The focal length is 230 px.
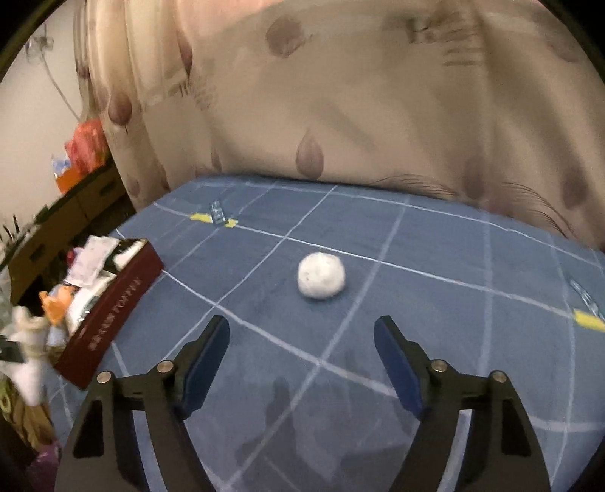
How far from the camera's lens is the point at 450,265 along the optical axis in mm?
214

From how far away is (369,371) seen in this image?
155 millimetres

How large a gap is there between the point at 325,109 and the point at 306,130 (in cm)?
5.0

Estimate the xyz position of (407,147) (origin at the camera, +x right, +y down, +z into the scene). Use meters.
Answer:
(0.155, -0.159, 0.285)

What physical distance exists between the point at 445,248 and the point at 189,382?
270mm

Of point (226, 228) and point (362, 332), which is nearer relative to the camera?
point (362, 332)

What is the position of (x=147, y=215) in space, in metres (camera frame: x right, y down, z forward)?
(-0.381, -0.102, 0.482)

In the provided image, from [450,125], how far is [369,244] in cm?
19.8

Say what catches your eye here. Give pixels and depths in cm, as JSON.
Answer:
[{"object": "beige leaf-print curtain", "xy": [378, 113], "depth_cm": 27.4}, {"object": "white cotton ball", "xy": [322, 276], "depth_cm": 19.5}]

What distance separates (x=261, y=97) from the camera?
1.081ft

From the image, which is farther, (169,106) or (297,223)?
(169,106)

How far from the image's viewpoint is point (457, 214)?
27.1cm

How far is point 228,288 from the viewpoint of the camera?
25.2cm

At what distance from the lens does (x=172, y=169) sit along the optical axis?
2.040 ft

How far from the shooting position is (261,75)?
301 mm

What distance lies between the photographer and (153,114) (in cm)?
48.2

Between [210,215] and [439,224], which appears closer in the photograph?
[439,224]

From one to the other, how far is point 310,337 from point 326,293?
0.042m
